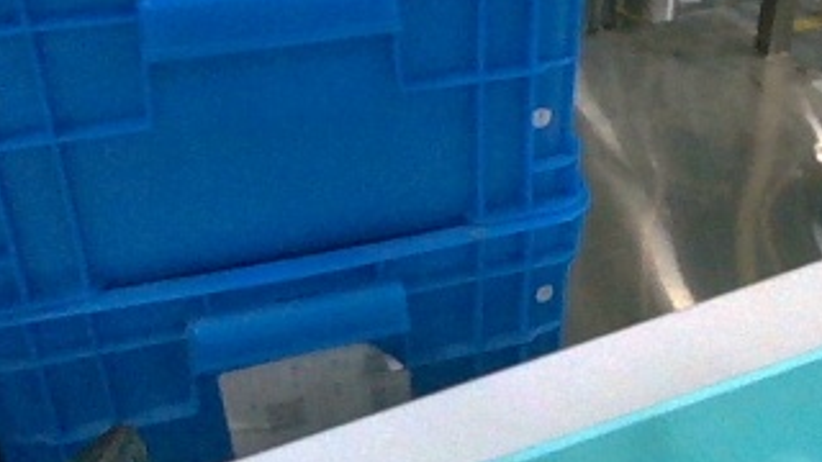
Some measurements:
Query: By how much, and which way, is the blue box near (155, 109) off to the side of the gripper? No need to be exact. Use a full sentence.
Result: Lining my fingers up with the blue box near (155, 109) takes a sideways move of 15 centimetres left.
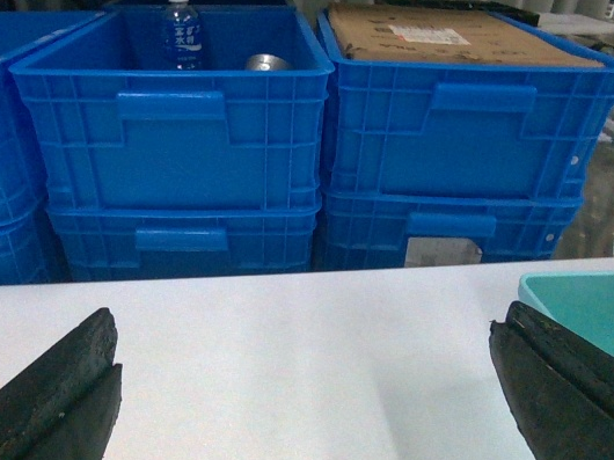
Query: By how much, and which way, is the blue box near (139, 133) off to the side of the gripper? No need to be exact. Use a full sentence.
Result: Lining my fingers up with the blue box near (139, 133) takes a sideways move of 14 centimetres left.
